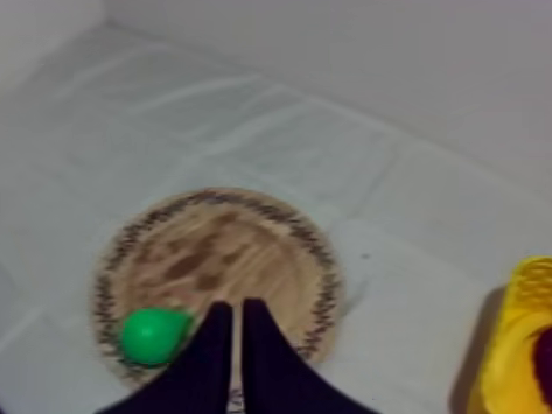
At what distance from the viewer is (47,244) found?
0.56m

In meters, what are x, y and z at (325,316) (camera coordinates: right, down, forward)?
(0.055, 0.122, 0.495)

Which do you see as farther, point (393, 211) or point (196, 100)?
point (196, 100)

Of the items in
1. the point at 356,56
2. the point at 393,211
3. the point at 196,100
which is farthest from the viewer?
the point at 196,100

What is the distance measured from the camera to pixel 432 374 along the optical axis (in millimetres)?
463

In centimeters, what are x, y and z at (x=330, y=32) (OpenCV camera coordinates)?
(8.5, -26.7, 65.4)

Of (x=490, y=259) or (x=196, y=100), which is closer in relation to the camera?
(x=490, y=259)

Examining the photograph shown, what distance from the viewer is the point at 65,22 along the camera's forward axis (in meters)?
0.85

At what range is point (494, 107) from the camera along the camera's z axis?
0.58m

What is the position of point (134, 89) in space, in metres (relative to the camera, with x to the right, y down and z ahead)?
(-0.249, -0.210, 0.760)

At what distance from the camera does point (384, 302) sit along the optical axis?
518 millimetres

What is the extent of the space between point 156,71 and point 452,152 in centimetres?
53.1

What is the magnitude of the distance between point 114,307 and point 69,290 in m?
0.07

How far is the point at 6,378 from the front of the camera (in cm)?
44.8

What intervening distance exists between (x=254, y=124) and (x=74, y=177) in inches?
11.43

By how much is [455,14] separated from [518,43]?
9.1cm

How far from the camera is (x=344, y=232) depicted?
1.893 ft

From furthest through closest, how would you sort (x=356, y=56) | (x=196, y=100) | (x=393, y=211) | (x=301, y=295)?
(x=196, y=100) > (x=356, y=56) > (x=393, y=211) > (x=301, y=295)

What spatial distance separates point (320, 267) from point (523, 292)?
251mm

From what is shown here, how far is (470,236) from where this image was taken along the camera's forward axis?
0.57m

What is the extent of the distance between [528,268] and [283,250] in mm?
292

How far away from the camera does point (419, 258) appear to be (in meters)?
0.56
